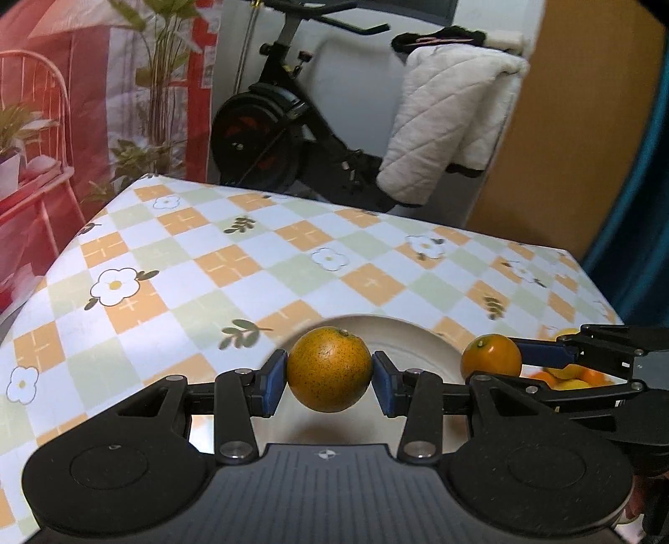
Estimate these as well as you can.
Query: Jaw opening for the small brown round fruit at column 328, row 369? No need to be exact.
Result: About 0.04 meters across.
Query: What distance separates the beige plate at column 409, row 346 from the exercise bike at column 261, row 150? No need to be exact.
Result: It comes to 1.11 meters.
